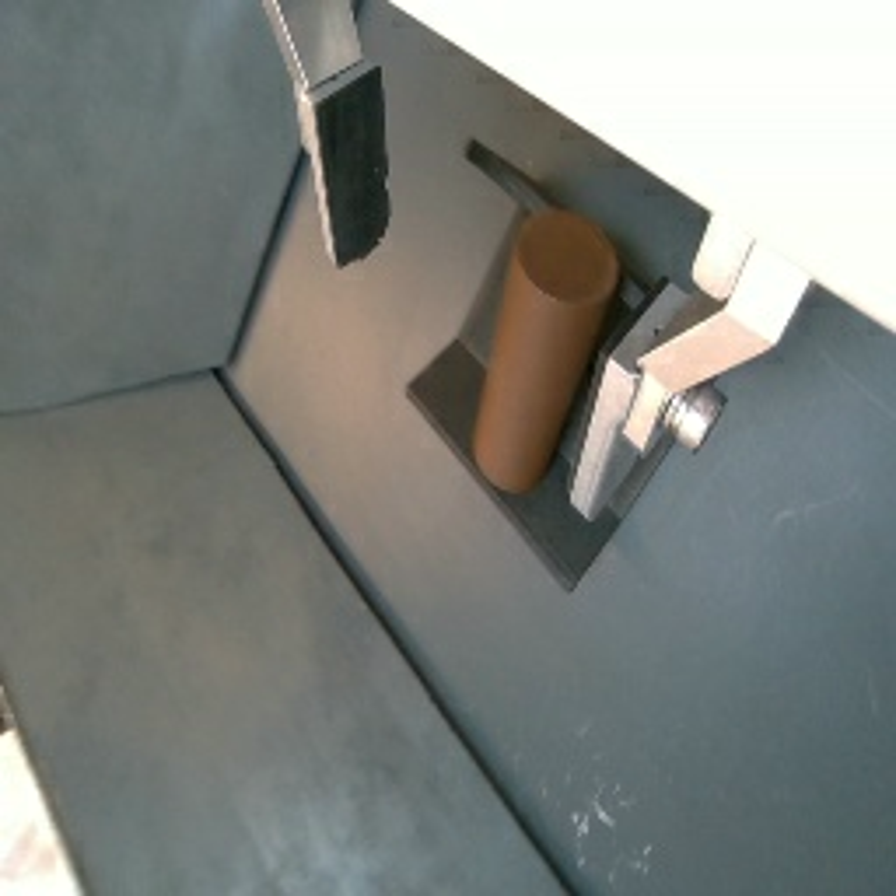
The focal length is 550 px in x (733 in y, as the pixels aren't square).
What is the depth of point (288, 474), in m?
0.41
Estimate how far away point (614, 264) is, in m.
0.21
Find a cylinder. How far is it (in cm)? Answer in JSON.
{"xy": [561, 281], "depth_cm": 20.0}
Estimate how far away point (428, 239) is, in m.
0.33
